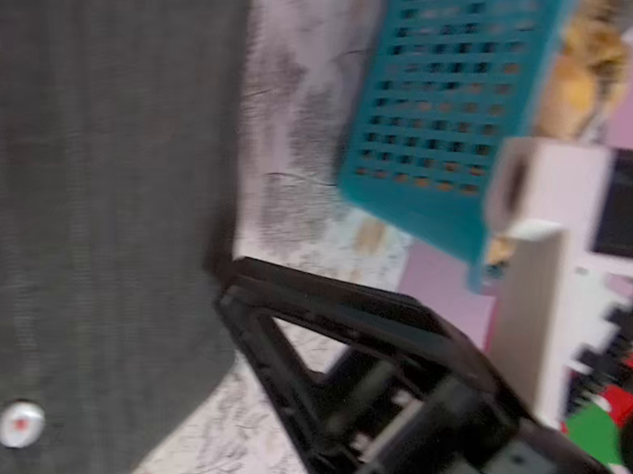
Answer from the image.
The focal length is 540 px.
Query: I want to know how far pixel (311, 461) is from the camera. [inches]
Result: ~7.3in.
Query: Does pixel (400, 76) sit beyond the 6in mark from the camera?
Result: Yes.
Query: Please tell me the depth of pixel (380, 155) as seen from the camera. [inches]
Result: ~14.7in.
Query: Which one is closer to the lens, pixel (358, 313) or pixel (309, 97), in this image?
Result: Pixel (358, 313).
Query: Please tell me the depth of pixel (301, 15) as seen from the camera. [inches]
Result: ~12.5in.
